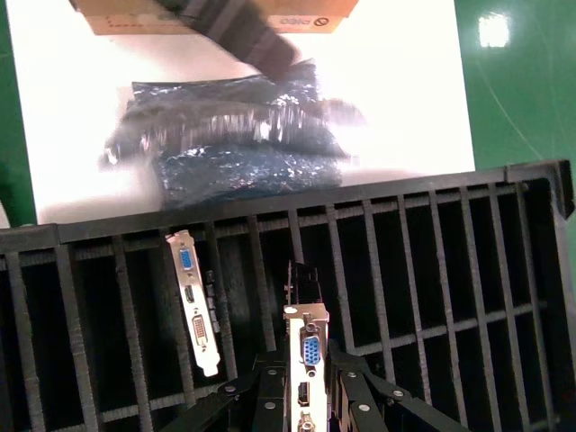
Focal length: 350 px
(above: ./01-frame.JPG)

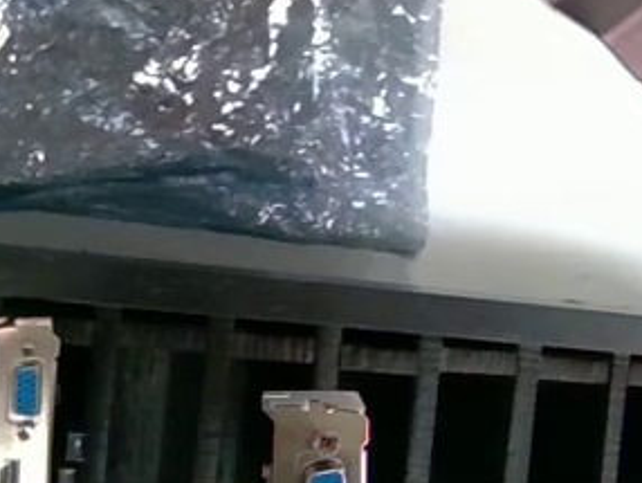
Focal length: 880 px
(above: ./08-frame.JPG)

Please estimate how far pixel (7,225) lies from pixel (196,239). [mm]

Just about 87mm.

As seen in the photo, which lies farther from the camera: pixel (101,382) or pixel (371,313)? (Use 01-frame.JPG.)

That's pixel (371,313).

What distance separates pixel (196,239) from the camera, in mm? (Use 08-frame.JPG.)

That's 416mm.

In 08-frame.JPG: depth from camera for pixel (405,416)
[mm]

Its depth is about 341mm.

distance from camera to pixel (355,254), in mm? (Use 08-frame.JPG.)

Roughly 437mm.

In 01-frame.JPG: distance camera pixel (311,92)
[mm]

Somewhere near 436mm.

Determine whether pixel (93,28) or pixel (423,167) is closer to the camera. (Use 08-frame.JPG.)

Pixel (93,28) is closest.

